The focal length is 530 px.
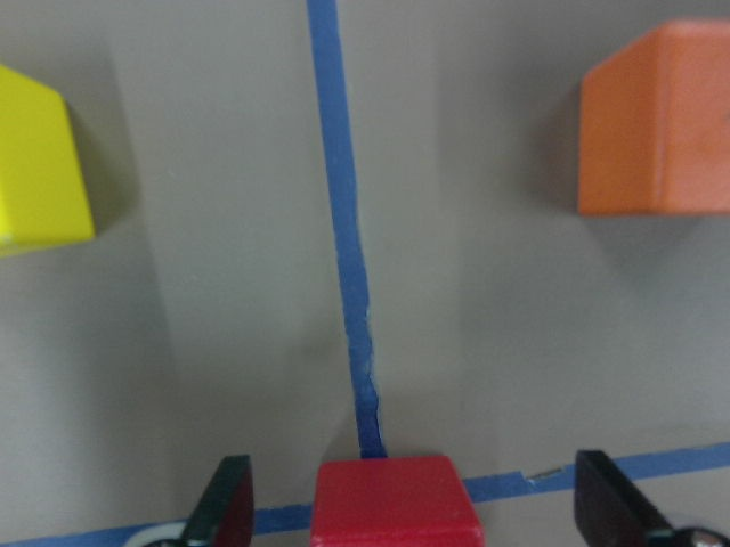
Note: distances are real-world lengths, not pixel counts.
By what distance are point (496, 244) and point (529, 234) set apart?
0.045 ft

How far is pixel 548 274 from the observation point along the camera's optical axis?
207 mm

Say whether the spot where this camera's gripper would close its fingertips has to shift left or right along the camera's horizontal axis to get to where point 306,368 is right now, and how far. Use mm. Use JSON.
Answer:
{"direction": "left", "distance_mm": 37}

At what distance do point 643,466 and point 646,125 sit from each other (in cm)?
13.9

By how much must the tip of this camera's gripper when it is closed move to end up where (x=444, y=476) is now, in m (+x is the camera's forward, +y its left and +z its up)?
(0.028, -0.015, -0.015)

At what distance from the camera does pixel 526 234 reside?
0.205m

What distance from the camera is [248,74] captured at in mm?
192

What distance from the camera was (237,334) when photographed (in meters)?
0.204

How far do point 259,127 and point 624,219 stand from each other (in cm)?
14.5

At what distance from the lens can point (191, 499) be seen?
210mm

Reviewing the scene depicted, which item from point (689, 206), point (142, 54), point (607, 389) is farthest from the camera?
point (607, 389)

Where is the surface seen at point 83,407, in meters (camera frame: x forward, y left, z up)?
(0.204, 0.111, -0.052)

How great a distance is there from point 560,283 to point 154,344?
0.160 m

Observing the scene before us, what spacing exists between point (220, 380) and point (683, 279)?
0.615 feet

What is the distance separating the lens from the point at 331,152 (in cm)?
19.6

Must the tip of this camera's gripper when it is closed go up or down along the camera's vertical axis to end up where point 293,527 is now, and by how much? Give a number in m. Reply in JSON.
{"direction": "down", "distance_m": 0.044}

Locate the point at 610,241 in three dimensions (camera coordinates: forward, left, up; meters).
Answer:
(0.207, -0.095, 0.012)

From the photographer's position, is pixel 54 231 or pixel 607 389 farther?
pixel 607 389

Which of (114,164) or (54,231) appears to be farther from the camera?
(114,164)

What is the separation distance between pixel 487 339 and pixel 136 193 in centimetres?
14.4

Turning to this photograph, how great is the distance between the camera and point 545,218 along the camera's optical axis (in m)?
0.205

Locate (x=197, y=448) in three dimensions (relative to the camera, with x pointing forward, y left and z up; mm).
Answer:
(208, 68, -70)

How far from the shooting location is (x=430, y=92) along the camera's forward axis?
196mm

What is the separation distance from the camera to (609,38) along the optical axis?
0.198m

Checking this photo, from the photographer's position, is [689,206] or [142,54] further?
[142,54]

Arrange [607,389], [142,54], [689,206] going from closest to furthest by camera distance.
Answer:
[689,206] < [142,54] < [607,389]

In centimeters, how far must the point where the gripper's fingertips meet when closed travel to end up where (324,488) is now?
4.2
